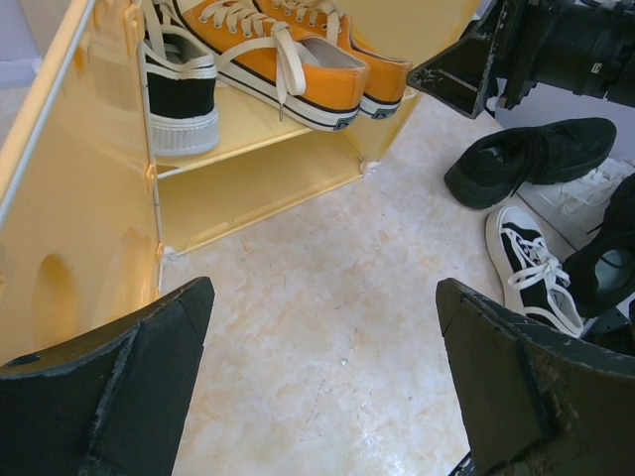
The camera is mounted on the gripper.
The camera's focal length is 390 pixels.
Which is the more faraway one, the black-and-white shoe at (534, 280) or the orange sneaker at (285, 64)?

black-and-white shoe

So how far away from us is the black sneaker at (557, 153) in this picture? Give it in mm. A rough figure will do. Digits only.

592

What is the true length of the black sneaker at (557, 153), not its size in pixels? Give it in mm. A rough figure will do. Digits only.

282

